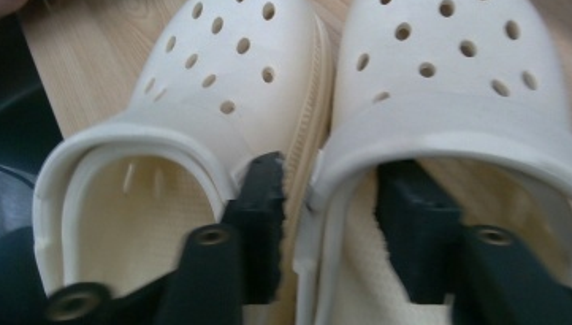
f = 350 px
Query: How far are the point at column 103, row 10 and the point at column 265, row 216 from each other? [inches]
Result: 12 in
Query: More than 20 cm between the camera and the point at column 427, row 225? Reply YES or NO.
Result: NO
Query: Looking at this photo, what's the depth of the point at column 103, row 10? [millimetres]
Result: 296 mm
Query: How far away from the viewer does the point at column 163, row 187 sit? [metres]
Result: 0.19 m
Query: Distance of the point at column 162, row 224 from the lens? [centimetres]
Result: 18 cm
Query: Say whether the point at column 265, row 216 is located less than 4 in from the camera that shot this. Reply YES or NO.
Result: YES
